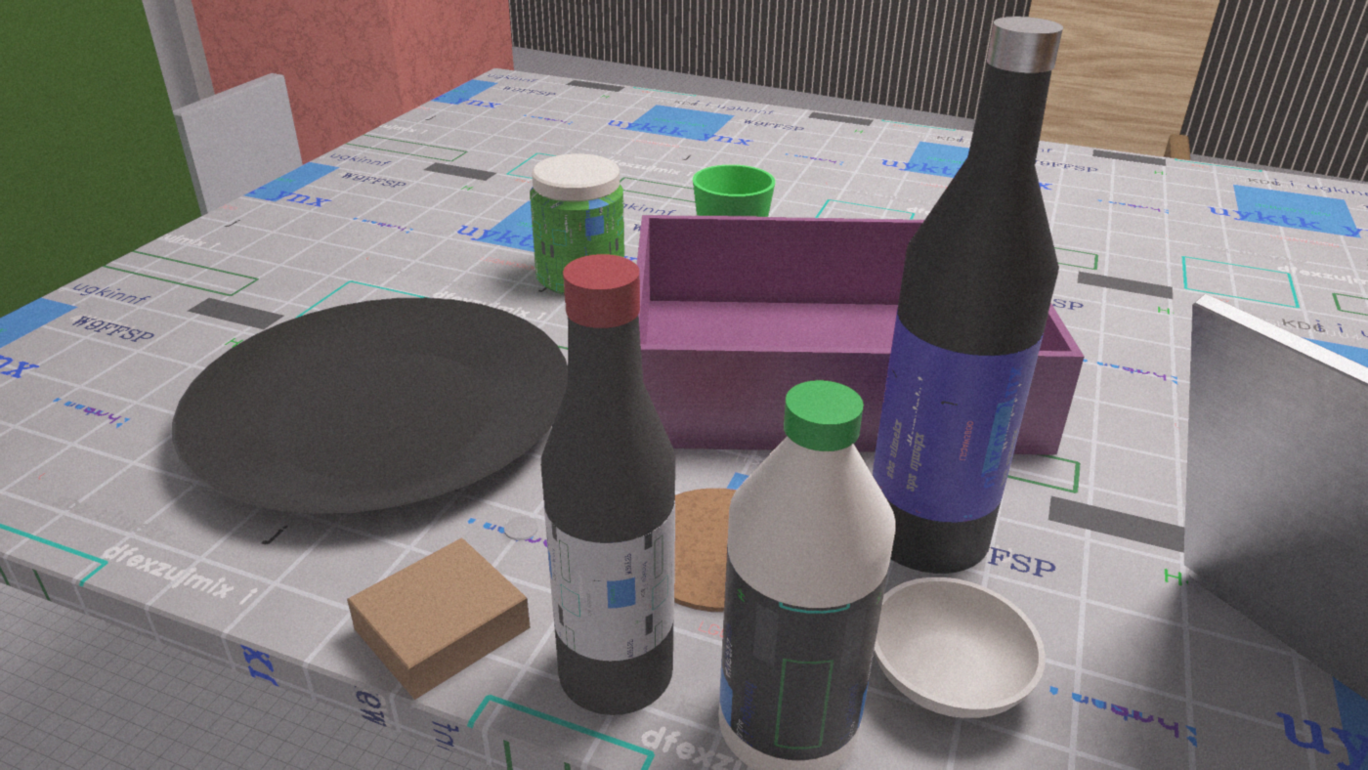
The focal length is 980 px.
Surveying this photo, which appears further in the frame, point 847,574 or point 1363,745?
point 1363,745

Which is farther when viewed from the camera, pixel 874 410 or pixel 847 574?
pixel 874 410

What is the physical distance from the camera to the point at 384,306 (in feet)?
2.591

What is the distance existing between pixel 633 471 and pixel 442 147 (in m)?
0.844

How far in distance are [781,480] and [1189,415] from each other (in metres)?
0.226

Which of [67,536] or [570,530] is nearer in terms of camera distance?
[570,530]

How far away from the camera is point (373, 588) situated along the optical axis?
1.724 ft

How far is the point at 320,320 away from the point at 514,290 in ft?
0.542

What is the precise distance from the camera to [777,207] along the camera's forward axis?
1.017m

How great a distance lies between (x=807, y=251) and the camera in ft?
2.669

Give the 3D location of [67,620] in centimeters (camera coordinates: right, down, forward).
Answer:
(-90.9, 34.7, 145.1)

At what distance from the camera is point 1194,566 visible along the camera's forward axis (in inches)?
22.22

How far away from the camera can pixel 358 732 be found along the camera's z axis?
1.296m

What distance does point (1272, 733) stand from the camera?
486 mm

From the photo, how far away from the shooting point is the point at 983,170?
46.7 cm

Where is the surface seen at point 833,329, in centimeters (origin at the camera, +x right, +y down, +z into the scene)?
(12.3, -4.5, 80.4)

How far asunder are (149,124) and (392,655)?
1609 mm
